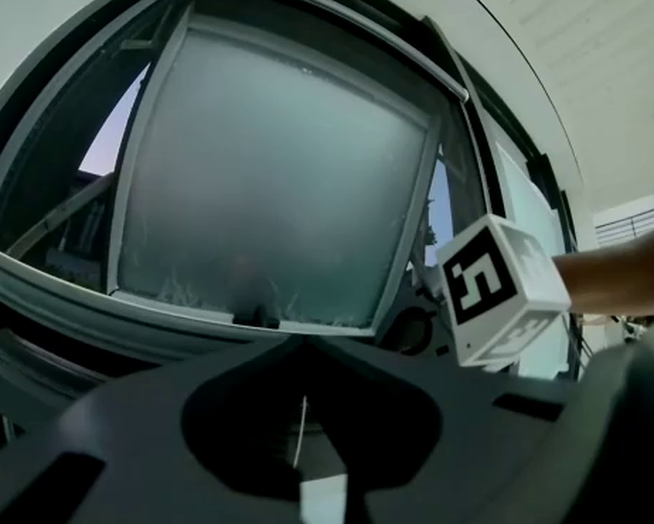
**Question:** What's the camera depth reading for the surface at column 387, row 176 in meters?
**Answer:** Approximately 0.573 m

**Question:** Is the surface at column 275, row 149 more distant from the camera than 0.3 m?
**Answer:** Yes

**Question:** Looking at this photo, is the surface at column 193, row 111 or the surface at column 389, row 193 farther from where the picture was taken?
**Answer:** The surface at column 389, row 193

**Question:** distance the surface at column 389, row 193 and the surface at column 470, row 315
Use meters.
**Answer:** Approximately 0.535 m

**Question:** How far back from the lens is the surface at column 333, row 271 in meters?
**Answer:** Approximately 0.598 m

